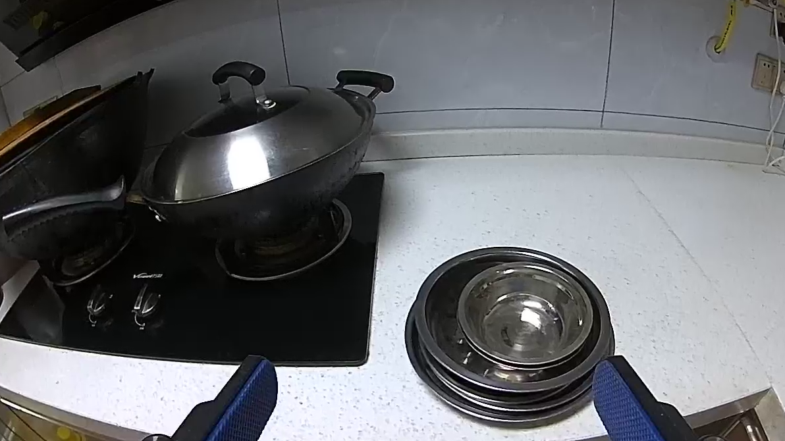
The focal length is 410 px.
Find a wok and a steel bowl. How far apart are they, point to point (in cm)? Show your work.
Wok: pixel (93, 165), depth ≈ 38.8 cm
Steel bowl: pixel (521, 314), depth ≈ 40.9 cm
Offset across the image ≈ 56.5 cm
Depth offset = 40.9 − 38.8 = 2.1 cm
Distance = √(offset across the image² + depth offset²) = √(56.5² + 2.1²) = 56.5 cm
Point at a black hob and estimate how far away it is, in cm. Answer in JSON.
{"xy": [199, 314], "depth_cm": 43.6}
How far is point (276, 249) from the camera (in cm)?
51.2
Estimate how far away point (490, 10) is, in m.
0.595
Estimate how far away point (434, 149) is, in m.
0.740
